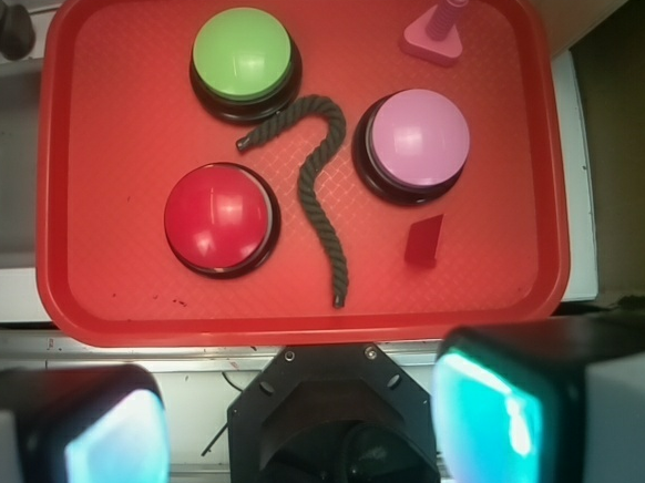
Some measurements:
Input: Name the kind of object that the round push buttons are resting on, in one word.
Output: Tray
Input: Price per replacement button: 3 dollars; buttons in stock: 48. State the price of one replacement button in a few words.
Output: 3 dollars
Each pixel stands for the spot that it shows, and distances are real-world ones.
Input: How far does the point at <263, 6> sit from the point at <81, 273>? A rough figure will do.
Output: It's about 26 cm.
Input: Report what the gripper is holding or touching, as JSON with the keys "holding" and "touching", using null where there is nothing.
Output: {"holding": null, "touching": null}
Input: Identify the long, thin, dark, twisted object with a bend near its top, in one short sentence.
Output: It is a short piece of dark rope.
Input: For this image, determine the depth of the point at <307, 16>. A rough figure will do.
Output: Its depth is about 30 cm.
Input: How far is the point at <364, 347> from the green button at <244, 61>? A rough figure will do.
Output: Roughly 22 cm.
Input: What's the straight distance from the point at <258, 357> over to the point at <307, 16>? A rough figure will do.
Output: The distance is about 28 cm.
